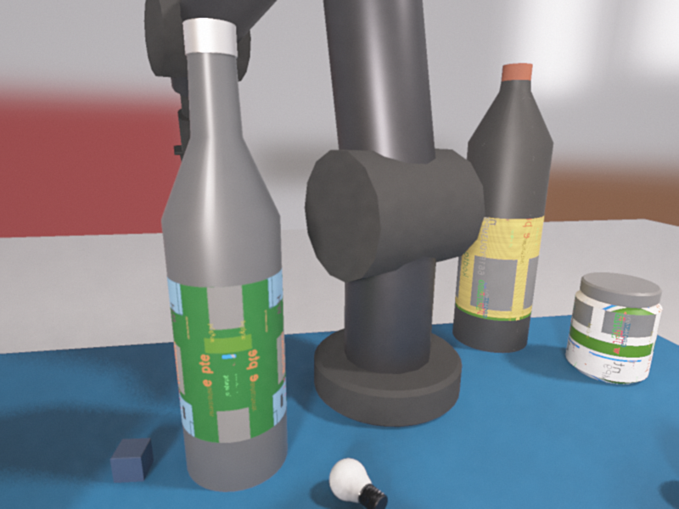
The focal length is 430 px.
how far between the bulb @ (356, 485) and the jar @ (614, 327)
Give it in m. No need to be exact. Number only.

0.30

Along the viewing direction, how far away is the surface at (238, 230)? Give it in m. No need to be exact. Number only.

0.25

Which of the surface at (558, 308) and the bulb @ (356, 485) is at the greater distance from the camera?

surface at (558, 308)

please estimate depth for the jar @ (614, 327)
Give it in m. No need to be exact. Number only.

0.42

